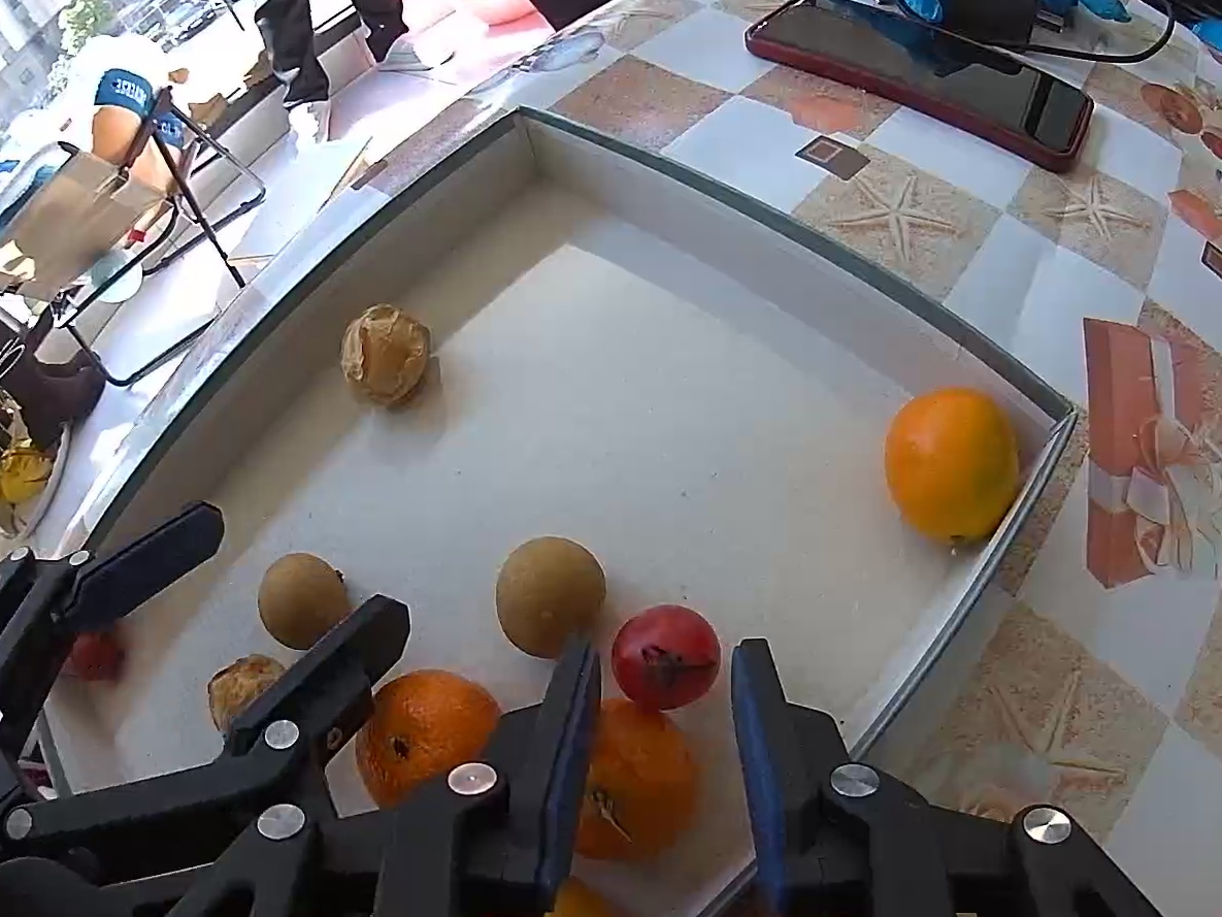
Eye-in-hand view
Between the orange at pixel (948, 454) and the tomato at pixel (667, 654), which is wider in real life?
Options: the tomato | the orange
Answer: the orange
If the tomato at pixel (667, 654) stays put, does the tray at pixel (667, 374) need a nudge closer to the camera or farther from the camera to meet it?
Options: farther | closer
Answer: closer
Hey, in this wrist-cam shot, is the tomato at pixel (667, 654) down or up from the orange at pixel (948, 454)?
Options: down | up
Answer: down
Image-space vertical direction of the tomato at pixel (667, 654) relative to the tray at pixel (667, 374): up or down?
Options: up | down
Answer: down
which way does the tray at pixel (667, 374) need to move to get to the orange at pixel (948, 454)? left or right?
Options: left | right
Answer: right
